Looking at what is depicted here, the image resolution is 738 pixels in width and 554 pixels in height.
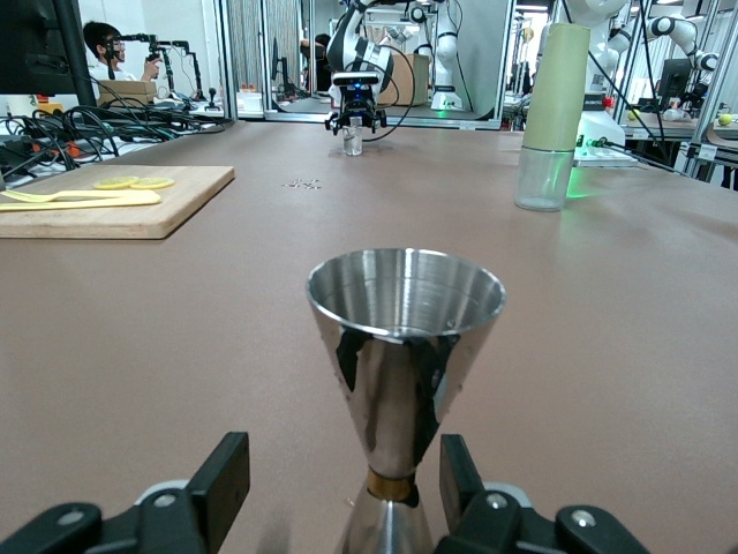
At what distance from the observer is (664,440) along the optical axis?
221 millimetres

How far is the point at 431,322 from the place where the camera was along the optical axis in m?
0.125

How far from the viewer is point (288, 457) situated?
20.3cm

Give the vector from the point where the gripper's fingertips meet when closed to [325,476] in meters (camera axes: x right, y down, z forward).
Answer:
(-0.010, 0.022, 0.030)

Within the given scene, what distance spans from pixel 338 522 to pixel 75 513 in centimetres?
9.9

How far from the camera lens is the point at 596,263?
0.444 metres

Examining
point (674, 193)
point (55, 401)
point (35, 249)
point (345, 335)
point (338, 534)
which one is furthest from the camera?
point (674, 193)

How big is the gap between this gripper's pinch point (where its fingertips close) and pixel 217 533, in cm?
5.2

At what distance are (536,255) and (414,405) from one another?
39.8 cm

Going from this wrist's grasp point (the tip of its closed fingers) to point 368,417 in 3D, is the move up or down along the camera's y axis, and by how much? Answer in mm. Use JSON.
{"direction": "up", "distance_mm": 30}

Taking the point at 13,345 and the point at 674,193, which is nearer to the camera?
the point at 13,345

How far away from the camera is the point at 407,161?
0.994m

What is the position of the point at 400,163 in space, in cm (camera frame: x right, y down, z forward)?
(5.9, -25.4, 95.8)

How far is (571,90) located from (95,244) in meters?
0.585

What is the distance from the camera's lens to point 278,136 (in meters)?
1.322

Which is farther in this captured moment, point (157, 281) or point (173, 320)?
point (157, 281)

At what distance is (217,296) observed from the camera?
13.81 inches

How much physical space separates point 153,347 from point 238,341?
2.03 inches

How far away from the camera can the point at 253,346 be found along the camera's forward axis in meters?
0.287

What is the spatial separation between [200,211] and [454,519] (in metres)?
0.527

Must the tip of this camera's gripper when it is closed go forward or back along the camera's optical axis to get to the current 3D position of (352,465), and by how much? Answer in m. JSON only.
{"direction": "forward", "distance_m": 0.036}

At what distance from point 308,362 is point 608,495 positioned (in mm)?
168

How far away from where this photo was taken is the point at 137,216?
1.569 feet

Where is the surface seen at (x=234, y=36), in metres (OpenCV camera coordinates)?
(-0.497, -0.881, 1.591)

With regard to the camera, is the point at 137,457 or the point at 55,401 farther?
the point at 55,401

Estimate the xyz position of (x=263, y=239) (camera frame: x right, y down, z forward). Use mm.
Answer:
(-117, -45, 476)

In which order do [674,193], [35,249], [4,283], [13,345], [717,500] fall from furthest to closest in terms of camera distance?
[674,193] → [35,249] → [4,283] → [13,345] → [717,500]
